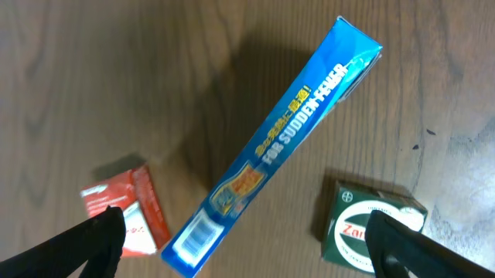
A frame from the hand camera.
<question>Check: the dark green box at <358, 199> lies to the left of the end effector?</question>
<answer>No</answer>
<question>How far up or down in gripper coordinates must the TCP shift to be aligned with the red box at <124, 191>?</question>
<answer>Down 3.1 inches</answer>
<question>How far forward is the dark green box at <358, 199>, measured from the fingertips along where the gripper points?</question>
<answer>Around 3.3 inches</answer>
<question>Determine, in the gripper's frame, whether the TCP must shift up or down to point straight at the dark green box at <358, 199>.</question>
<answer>Down</answer>
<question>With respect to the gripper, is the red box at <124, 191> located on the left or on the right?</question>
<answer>Left</answer>
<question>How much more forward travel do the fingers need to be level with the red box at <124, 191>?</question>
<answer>Around 5.1 inches</answer>
